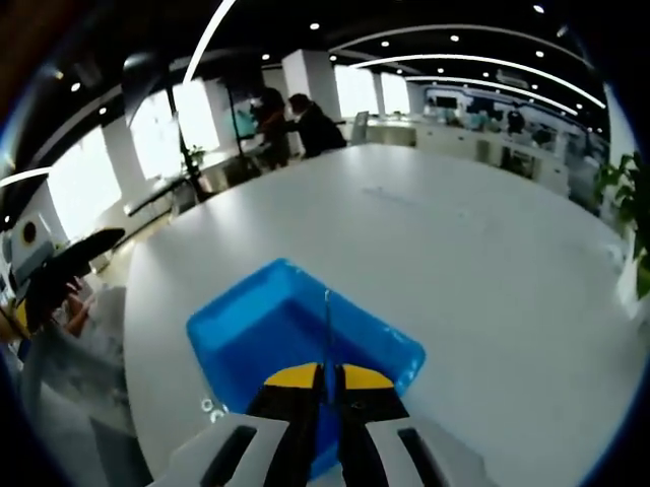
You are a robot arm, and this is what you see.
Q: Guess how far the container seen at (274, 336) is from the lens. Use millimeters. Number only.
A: 205
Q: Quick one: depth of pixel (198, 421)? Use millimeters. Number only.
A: 131
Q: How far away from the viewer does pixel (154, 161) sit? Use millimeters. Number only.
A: 2547
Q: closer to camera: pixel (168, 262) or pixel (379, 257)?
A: pixel (379, 257)
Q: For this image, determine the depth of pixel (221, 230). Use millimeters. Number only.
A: 426
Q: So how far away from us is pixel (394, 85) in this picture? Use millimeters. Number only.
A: 3913
